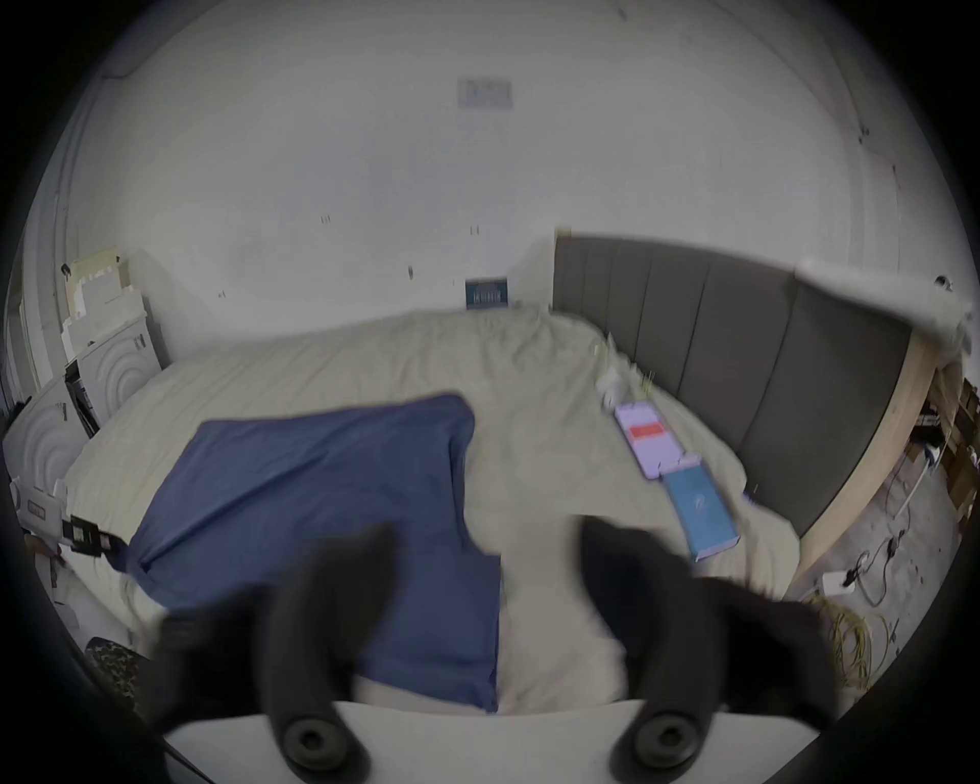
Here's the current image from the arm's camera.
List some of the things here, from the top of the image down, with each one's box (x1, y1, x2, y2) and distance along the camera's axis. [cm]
1. blue box: [465, 278, 508, 309]; 118.1 cm
2. purple box: [615, 401, 700, 479]; 38.1 cm
3. blue box: [663, 465, 740, 561]; 26.1 cm

